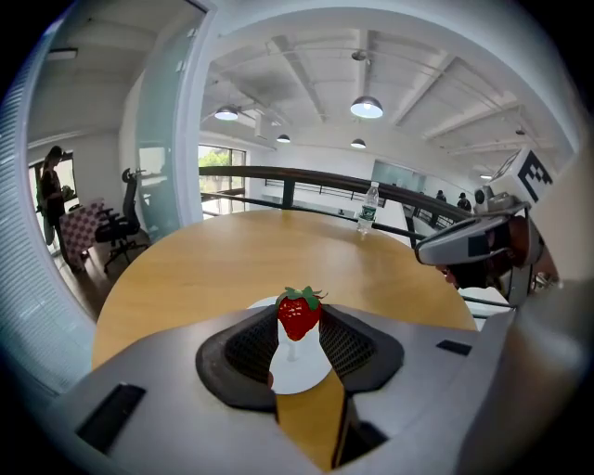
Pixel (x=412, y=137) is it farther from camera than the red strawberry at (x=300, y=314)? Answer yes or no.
Yes.

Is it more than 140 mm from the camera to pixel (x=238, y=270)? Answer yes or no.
Yes.

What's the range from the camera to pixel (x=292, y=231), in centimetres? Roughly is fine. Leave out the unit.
54

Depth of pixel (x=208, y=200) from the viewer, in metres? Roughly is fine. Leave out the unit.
4.38

